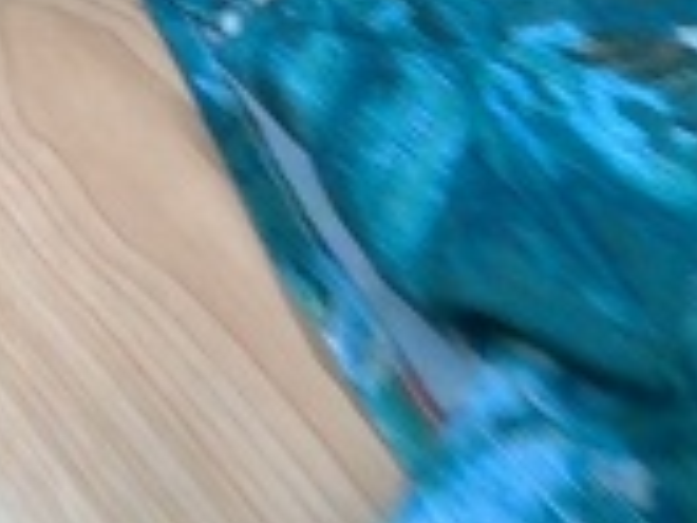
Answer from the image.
the point at column 314, row 272 depth from viewpoint (m): 0.17
lens-to-point at column 155, row 171 distance (m): 0.18
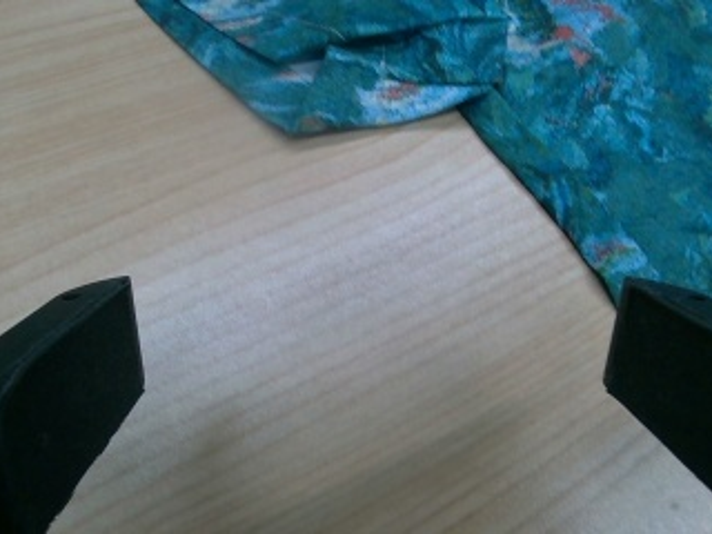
the point at column 136, row 152 depth from viewpoint (m): 0.15
lens-to-point at column 341, row 70 distance (m): 0.15
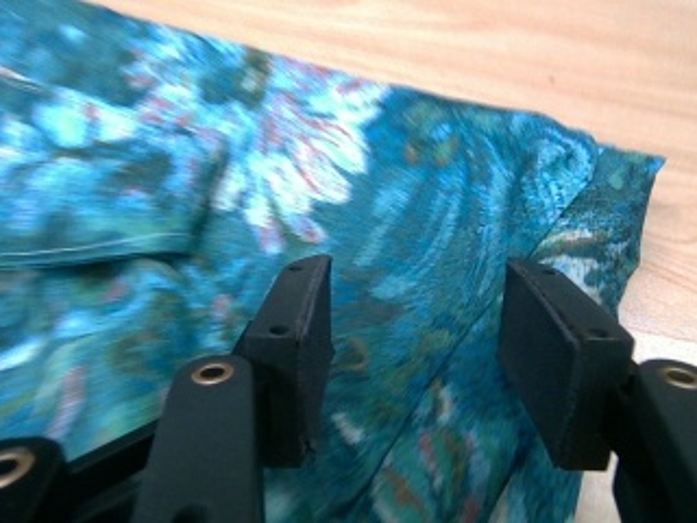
the cloth @ column 242, row 219 depth from viewpoint (m): 0.15
lens-to-point at column 327, row 336 distance (m): 0.10
